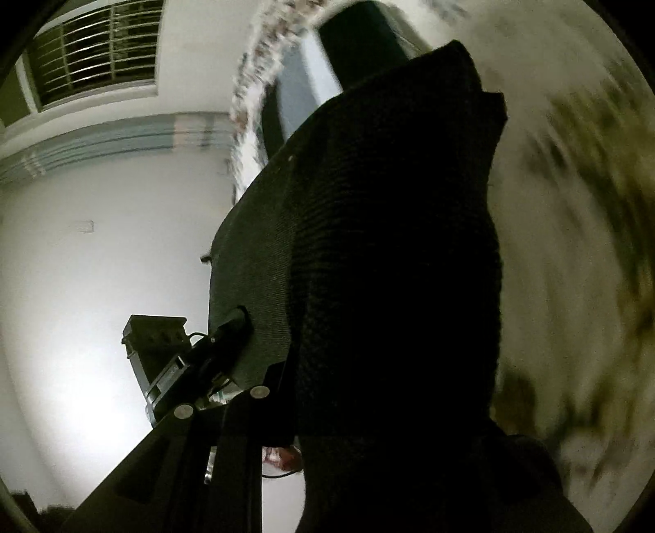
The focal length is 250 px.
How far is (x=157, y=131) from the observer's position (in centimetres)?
120.0

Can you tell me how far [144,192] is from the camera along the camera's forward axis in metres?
1.446

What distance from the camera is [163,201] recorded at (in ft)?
5.036

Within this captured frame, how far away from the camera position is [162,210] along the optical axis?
1.532 m

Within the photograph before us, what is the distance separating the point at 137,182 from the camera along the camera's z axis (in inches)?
55.29

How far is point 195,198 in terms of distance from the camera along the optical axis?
1.671 metres

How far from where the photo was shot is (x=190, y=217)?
1.652 meters

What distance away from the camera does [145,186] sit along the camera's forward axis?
1444 millimetres

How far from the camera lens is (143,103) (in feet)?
2.947

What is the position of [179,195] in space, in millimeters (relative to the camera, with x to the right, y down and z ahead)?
(-1107, -621, 1606)
